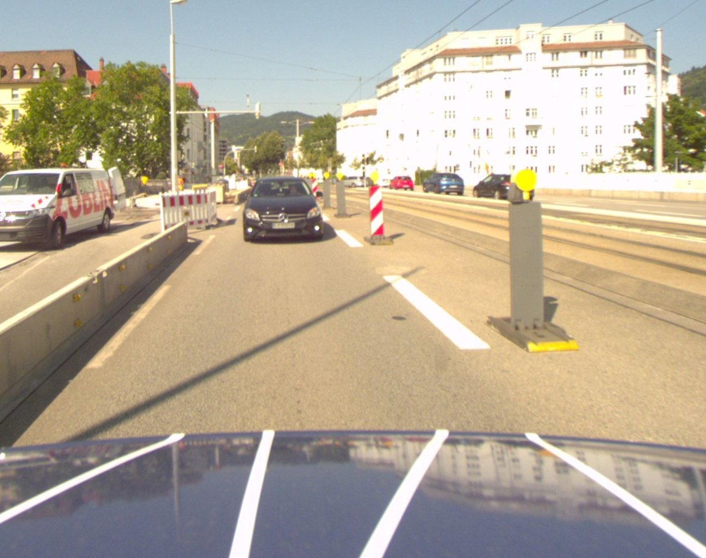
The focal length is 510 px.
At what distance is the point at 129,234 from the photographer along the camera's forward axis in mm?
14082

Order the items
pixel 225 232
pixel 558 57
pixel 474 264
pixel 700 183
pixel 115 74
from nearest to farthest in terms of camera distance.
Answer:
pixel 474 264 → pixel 225 232 → pixel 700 183 → pixel 115 74 → pixel 558 57

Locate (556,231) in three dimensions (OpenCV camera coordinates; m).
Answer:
(4.36, -1.13, 12.23)

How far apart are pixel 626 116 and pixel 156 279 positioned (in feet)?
280

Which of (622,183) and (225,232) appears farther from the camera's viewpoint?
(622,183)

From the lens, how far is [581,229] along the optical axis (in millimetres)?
12787

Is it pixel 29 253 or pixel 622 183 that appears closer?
pixel 29 253

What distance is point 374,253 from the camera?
34.5 ft

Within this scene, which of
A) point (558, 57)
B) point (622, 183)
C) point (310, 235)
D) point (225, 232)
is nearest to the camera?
point (310, 235)

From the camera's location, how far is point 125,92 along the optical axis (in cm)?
5472

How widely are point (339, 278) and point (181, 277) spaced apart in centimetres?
255

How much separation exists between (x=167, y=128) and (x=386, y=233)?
50790mm

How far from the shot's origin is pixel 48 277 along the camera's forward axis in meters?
8.27

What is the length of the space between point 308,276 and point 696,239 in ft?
26.3

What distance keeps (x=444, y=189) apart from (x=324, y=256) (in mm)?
26402

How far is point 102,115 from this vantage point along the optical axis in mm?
55428

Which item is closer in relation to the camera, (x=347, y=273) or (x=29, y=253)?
(x=347, y=273)

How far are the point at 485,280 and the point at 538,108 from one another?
78868 millimetres

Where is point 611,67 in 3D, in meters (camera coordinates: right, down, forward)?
(36.69, -30.69, 76.51)

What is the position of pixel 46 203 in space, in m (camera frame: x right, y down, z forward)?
(-7.24, -1.66, 11.01)

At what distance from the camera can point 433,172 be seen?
80004mm

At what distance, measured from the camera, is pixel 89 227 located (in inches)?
522

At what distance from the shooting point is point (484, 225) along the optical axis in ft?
44.5
